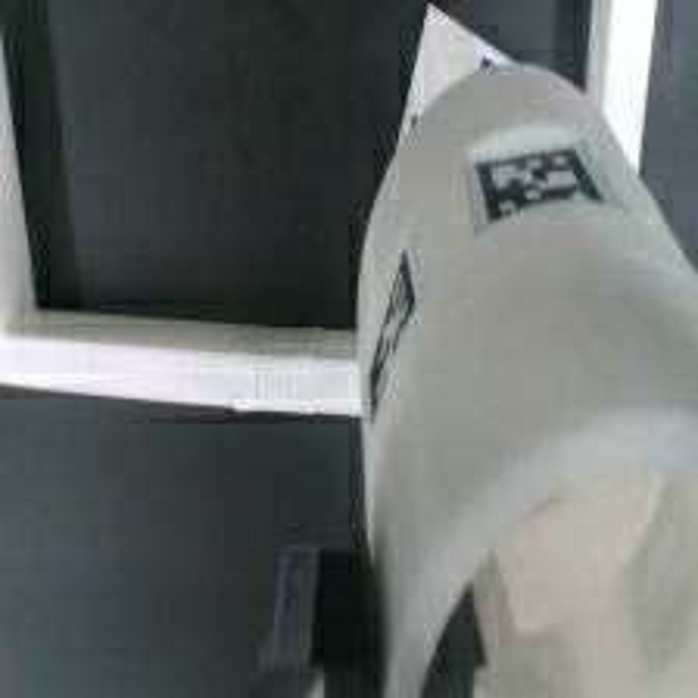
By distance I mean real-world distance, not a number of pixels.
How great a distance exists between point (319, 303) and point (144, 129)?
12.5cm

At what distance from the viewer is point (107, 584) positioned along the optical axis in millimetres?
382

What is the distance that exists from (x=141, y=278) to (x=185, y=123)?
6.9 centimetres

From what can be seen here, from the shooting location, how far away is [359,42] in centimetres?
28.6

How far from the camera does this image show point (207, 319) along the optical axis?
329mm

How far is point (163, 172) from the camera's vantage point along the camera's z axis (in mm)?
314

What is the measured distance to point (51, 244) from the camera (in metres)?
0.333

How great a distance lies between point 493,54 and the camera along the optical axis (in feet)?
0.909

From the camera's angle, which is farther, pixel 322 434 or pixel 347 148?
pixel 322 434

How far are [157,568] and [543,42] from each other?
0.332 m

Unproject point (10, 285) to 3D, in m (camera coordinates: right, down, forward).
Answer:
(-0.225, -0.021, 0.323)

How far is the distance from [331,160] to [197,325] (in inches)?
4.30

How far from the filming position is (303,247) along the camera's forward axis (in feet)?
1.023

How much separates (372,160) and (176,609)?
244 mm

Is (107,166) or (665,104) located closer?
(665,104)

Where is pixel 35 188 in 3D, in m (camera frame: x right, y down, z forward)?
(-0.211, -0.058, 0.327)

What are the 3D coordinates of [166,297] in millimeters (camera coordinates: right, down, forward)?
(-125, -17, 330)

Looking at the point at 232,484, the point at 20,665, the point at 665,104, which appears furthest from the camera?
the point at 20,665

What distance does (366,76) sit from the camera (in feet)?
0.946

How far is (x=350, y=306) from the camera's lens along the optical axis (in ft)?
1.032

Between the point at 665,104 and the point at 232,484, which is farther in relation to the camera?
the point at 232,484

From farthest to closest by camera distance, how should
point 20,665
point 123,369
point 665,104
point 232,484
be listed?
point 20,665
point 232,484
point 123,369
point 665,104
